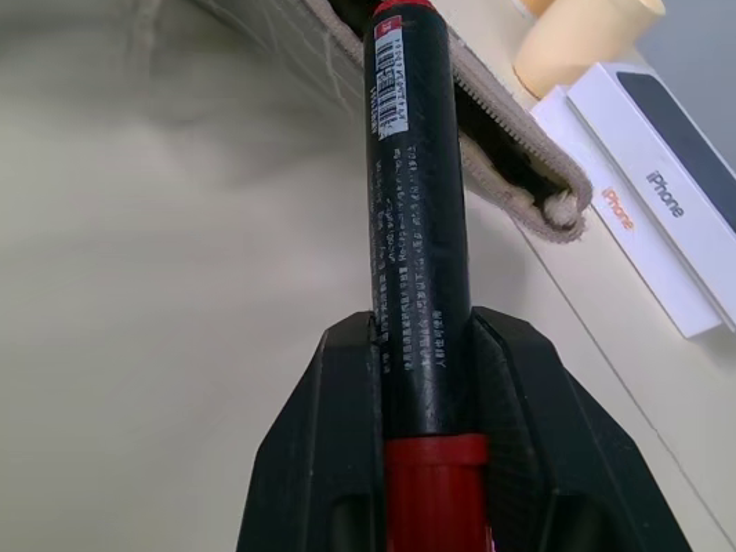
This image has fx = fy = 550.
Along the viewing direction, how far away is the red marker at pixel (x=414, y=229)? In m, please.
0.094 meters
What's the camera depth reading for pixel (x=619, y=55)? In m, please.
0.380 meters
Is pixel (x=627, y=293) nearer the camera than pixel (x=373, y=406) is? Write 1 for yes and 0 for no.
0
